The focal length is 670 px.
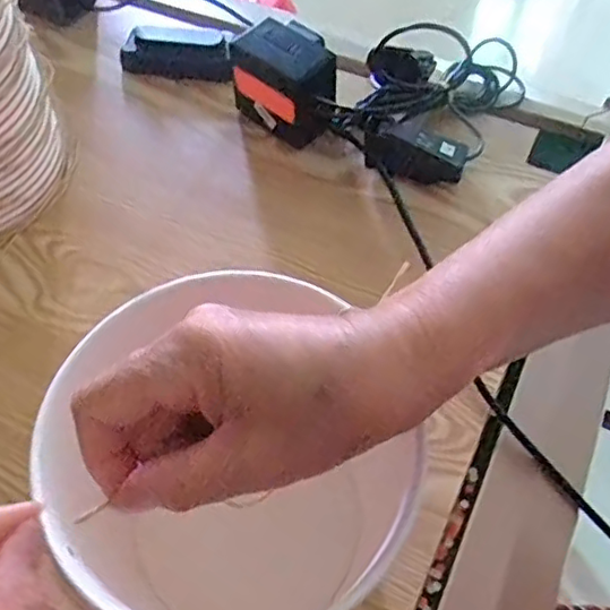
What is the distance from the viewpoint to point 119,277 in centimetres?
48.1

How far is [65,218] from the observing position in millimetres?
511

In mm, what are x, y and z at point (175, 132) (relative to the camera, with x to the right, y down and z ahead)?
(-112, -149, 570)

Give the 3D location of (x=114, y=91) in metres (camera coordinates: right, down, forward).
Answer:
(-0.174, -0.196, 0.600)

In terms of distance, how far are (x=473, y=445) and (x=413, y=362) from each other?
0.205m

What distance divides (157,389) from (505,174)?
402mm

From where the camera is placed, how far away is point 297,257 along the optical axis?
0.492 metres

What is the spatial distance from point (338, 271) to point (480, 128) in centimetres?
18.2

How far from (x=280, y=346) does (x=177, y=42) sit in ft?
1.489

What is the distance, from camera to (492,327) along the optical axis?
0.247m

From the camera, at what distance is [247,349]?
22.1 centimetres

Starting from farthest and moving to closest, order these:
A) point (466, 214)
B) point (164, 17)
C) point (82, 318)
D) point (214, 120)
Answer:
point (164, 17) > point (214, 120) > point (466, 214) > point (82, 318)

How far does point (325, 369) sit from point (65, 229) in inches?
13.81

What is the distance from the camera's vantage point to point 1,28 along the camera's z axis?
16.65 inches

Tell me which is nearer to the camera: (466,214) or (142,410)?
(142,410)

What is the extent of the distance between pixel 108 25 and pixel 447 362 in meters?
0.554

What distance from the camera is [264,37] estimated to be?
1.684 feet

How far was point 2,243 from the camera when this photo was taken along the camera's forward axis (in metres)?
0.497

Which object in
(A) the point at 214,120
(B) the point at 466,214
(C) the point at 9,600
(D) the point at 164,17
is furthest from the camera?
(D) the point at 164,17

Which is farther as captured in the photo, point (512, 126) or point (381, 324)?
point (512, 126)

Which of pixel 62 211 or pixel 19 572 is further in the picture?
pixel 62 211

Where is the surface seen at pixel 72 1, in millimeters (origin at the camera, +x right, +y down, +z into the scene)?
(-225, -294, 632)

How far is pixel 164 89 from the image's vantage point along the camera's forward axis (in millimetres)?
597
